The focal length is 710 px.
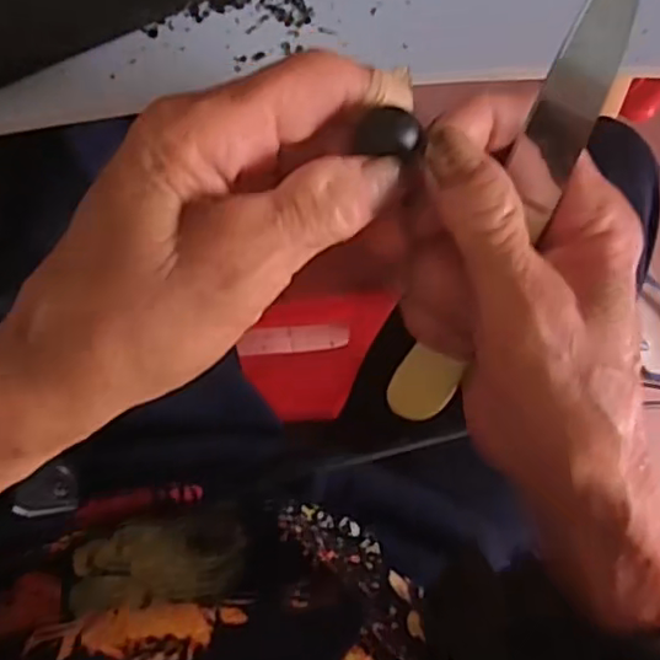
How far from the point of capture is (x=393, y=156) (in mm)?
194

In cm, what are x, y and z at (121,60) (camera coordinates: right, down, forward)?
(-7.5, -9.8, 25.5)

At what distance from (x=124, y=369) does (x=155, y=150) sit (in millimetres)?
54

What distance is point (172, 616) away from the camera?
0.26m

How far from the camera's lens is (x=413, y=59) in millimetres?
257

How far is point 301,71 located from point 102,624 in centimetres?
19.2

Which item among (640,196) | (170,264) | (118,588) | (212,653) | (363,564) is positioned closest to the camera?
(170,264)

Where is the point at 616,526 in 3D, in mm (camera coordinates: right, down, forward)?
(85, 57, 211)

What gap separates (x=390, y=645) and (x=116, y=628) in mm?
93

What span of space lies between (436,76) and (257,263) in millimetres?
127

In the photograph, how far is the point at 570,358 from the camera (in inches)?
7.43

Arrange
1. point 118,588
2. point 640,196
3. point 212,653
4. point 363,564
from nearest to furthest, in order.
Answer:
point 212,653
point 118,588
point 363,564
point 640,196

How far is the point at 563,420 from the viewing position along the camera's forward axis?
193 mm

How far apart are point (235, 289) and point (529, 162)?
0.357ft

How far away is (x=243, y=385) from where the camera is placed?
414 mm

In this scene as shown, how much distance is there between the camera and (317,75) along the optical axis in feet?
0.61

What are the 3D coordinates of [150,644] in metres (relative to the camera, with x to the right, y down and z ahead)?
(-0.058, 0.101, 0.248)

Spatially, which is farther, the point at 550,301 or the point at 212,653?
the point at 212,653

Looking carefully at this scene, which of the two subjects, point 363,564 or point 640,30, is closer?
point 640,30

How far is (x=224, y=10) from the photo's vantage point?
254 mm

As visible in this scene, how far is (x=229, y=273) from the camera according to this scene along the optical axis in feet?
0.56

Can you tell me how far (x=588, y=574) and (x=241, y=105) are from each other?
17.7 centimetres

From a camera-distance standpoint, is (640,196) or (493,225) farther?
(640,196)
